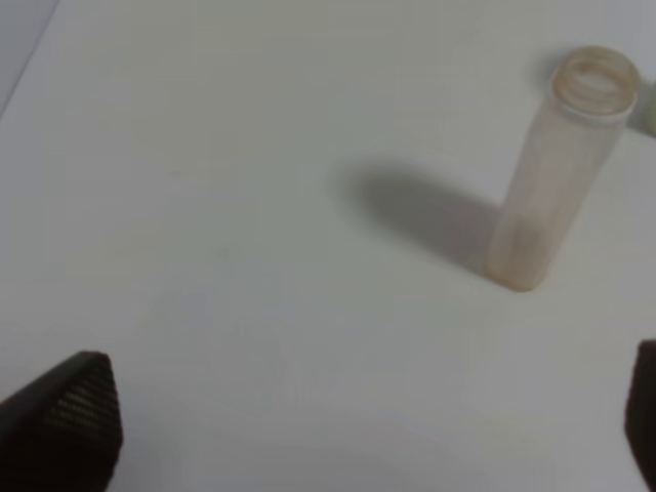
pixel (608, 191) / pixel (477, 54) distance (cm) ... 17
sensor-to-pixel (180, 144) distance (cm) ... 46
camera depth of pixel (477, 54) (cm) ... 52
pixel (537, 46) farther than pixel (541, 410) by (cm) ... 20
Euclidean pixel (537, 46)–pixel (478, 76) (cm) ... 7
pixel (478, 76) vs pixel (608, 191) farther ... pixel (478, 76)
